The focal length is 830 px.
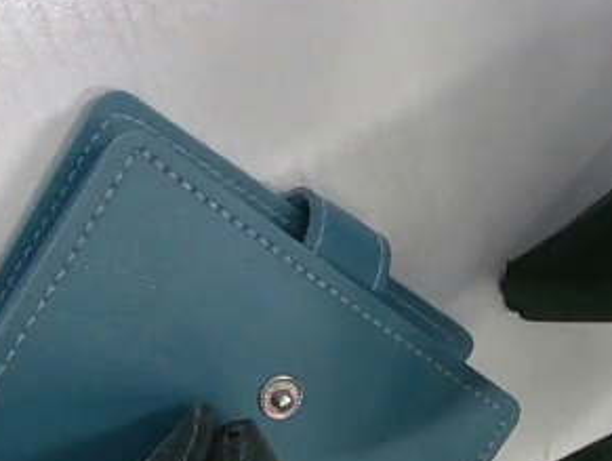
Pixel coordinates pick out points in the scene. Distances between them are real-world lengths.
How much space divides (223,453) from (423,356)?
0.180 feet

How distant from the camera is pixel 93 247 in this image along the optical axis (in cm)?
13.3

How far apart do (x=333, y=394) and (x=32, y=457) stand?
0.057 m

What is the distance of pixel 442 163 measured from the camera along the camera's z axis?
0.187 m

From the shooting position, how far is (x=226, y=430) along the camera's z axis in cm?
13.7

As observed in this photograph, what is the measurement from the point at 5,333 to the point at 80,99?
43 mm

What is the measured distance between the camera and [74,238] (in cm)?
13.2

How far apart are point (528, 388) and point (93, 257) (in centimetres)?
12.7

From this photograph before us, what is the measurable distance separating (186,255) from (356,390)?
1.75 inches

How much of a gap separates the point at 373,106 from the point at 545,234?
6.1cm

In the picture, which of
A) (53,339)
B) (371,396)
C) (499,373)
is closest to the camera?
(53,339)

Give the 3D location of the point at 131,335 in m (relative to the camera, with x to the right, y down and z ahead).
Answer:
(-0.030, 0.018, 0.138)

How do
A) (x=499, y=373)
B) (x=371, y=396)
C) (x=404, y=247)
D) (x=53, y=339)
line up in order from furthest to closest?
(x=499, y=373) > (x=404, y=247) > (x=371, y=396) > (x=53, y=339)

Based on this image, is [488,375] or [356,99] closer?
[356,99]

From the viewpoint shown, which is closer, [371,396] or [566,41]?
[371,396]

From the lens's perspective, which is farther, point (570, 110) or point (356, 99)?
point (570, 110)

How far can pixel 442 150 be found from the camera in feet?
0.613

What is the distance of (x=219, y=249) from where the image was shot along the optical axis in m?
0.143

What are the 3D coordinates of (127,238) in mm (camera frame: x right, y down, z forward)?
(-30, 1, 136)

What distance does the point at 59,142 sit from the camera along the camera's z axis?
144 mm

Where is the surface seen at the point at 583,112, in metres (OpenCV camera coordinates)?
(0.066, -0.027, 0.207)

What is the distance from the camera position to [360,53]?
0.173 m

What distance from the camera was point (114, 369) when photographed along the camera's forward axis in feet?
0.449
